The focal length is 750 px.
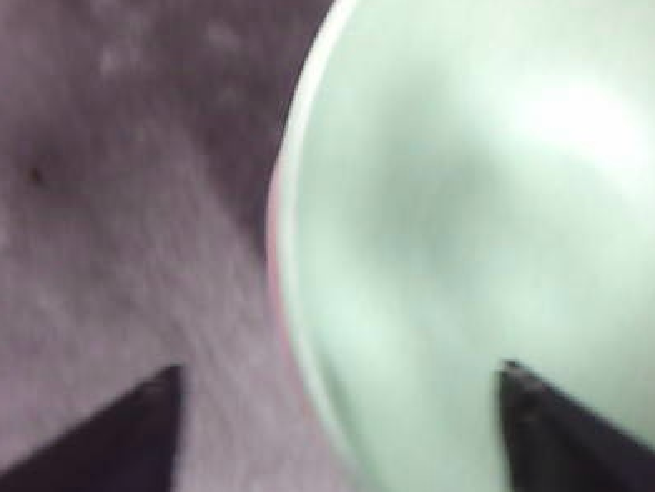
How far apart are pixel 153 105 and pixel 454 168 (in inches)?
3.93

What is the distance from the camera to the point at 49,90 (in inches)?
9.61

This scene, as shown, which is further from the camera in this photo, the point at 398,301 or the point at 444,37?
the point at 398,301

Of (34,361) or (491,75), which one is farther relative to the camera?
(34,361)

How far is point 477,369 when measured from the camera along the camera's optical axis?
21.7 centimetres

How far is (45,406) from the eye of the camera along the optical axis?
233 millimetres

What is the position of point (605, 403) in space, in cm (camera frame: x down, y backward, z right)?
(4.5, -21.5, 7.9)

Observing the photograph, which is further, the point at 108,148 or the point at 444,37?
the point at 108,148

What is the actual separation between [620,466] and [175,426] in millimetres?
69

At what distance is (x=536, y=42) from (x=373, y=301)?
0.083 metres

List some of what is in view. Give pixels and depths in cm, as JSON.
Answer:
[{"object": "green bowl", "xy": [579, 216], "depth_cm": 23.1}]

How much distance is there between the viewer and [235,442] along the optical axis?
23.7cm

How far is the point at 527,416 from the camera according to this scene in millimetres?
115

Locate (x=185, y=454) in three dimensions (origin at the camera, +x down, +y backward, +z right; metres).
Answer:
(0.065, -0.236, -0.044)

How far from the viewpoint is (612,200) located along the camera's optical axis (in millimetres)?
228

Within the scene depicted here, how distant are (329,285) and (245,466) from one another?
84mm

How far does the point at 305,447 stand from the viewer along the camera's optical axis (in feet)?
0.785

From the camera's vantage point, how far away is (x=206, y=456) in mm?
236
